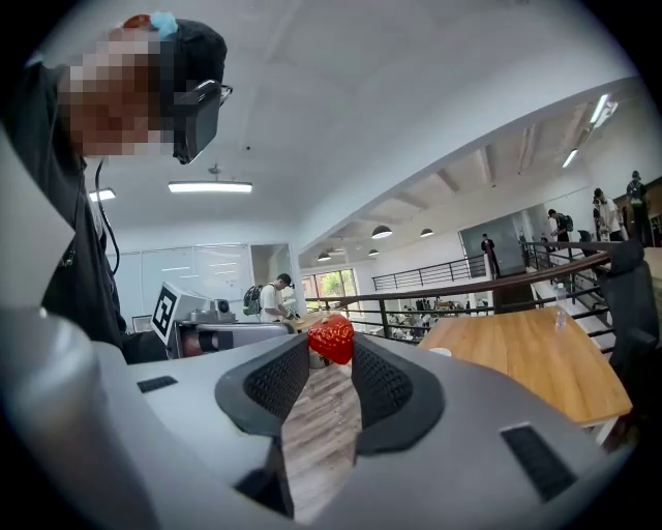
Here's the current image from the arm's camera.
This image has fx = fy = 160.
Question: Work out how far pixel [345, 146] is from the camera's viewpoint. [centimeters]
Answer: 187.6 cm from the camera.

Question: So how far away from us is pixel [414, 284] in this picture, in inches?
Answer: The depth is 244.4 in.

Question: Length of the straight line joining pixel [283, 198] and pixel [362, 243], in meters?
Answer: 4.688 m or so.

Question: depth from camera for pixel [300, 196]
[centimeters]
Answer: The camera is 303.8 cm from pixel [300, 196].

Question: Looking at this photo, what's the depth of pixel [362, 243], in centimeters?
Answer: The camera is 718.8 cm from pixel [362, 243].

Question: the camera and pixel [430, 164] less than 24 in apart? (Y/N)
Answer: N.

